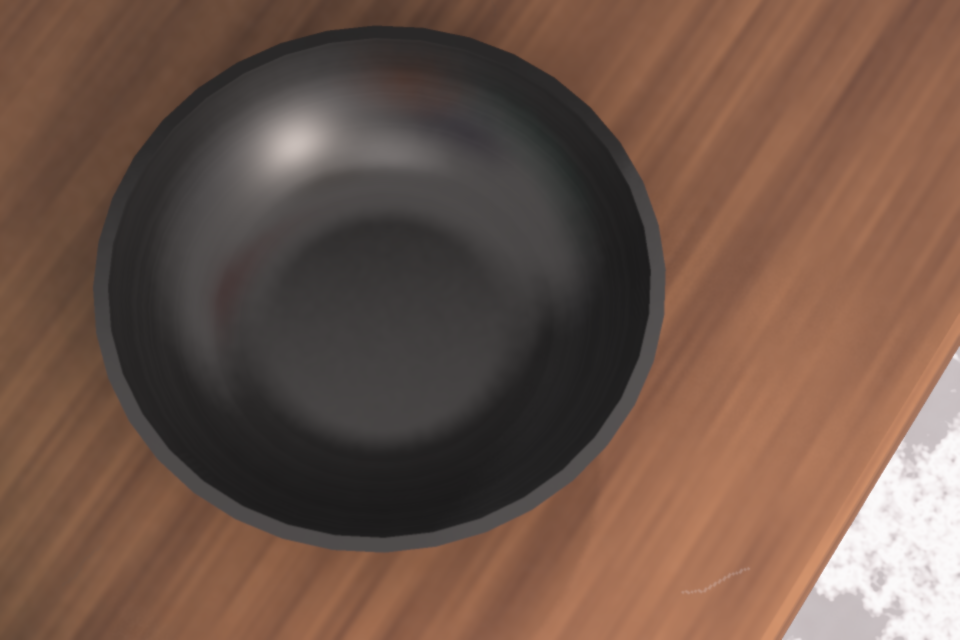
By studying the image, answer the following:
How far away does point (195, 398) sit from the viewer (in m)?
0.560

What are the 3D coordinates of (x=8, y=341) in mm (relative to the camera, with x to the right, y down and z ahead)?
(-100, 5, 578)

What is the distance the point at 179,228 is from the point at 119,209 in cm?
1.7

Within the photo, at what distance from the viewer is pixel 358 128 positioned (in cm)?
58.3

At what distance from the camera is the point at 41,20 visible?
0.607 metres

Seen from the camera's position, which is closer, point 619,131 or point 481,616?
point 481,616

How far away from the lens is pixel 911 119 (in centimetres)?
59.6

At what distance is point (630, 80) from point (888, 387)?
89mm

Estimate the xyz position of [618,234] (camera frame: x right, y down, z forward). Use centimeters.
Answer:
(2.9, -1.8, 56.3)

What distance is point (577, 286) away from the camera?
22.46 inches

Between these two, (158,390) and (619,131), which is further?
(619,131)

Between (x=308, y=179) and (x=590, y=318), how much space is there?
6.9 cm

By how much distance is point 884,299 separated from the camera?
0.580 m

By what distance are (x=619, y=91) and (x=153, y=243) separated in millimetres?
109

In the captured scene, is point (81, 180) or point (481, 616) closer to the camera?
point (481, 616)

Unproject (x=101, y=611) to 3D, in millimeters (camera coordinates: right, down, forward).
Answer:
(-77, 59, 555)

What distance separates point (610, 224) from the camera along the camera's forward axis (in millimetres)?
565

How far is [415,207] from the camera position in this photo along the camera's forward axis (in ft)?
1.918

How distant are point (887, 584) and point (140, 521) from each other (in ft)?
2.806

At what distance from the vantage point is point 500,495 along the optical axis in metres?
0.543

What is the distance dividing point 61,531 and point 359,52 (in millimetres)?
118
